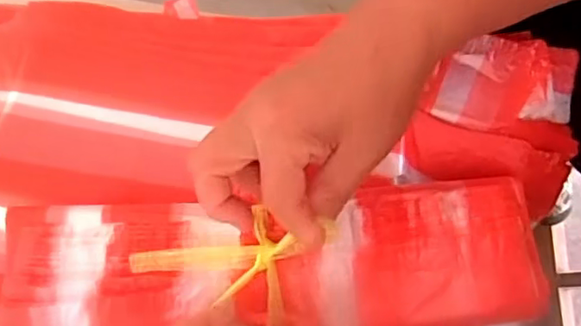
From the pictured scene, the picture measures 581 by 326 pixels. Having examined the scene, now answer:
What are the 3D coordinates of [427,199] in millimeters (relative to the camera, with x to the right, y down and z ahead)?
(83, 22, 350)

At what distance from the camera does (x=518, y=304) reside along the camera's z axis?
0.336 meters

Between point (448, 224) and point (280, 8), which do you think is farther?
point (280, 8)

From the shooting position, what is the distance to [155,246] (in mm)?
330

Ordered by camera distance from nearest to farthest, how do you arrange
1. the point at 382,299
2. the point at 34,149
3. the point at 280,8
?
the point at 382,299, the point at 34,149, the point at 280,8

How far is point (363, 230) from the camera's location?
0.339 metres

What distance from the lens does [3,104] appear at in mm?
372

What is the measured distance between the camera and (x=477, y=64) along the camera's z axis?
38.6 cm

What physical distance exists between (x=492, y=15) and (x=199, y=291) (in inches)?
8.71

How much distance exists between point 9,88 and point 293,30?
195 mm

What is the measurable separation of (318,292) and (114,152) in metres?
0.162

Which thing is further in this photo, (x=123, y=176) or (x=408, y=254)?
(x=123, y=176)

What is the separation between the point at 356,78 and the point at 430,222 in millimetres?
103

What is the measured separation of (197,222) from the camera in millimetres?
336

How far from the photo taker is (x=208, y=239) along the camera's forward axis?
0.328 meters

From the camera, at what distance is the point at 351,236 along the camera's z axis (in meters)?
0.337

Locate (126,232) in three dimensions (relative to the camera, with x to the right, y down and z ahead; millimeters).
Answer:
(-95, 40, 335)

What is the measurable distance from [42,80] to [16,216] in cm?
9.2

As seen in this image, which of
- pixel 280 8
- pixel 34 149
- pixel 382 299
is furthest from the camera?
pixel 280 8

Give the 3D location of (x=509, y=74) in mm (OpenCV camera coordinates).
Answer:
(143, -58, 379)

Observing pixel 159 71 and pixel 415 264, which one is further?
pixel 159 71

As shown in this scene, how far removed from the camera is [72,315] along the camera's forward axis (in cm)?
31.6

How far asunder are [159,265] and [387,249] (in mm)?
128
